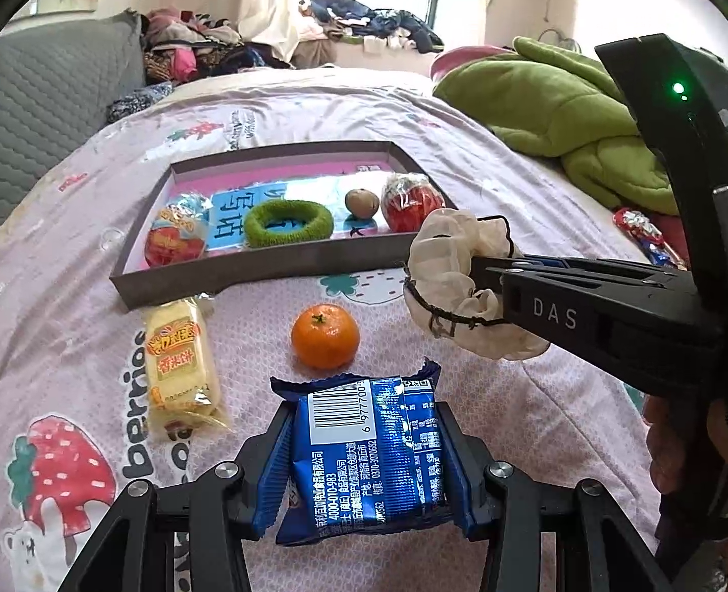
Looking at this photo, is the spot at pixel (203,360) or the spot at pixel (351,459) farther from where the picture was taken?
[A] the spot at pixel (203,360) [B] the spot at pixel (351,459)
A
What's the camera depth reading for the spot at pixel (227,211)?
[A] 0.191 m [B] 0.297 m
B
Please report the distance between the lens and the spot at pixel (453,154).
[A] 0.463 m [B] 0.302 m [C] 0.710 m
A
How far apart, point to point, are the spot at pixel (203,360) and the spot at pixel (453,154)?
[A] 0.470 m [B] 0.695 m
A
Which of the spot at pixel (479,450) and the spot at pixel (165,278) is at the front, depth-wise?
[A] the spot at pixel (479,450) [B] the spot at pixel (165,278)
A
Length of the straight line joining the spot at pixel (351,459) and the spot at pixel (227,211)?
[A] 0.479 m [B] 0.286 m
B
